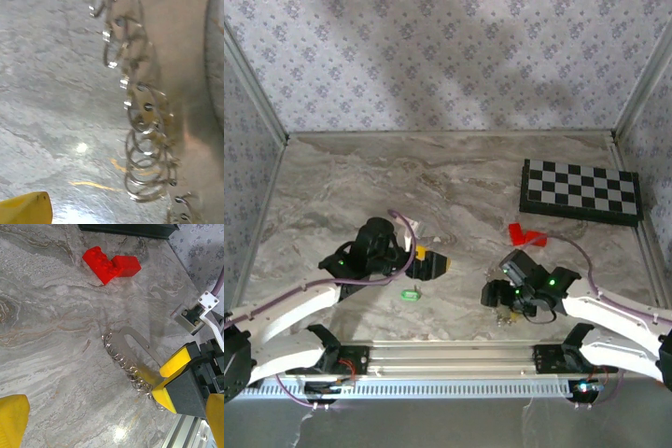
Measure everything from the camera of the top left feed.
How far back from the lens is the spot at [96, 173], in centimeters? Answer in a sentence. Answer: The camera is separated from the spot at [96, 173] by 14.4 cm.
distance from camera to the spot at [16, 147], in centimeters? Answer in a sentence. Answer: The spot at [16, 147] has a depth from the camera of 17.7 cm.
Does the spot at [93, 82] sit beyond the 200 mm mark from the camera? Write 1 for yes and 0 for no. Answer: 0
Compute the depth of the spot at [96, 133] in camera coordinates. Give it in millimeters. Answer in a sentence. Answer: From the viewpoint of this photo, the spot at [96, 133] is 135 mm away.
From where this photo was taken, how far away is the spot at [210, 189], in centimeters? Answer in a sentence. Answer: The distance between the lens and the spot at [210, 189] is 10.9 cm.
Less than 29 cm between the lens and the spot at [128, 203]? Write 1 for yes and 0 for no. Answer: 1
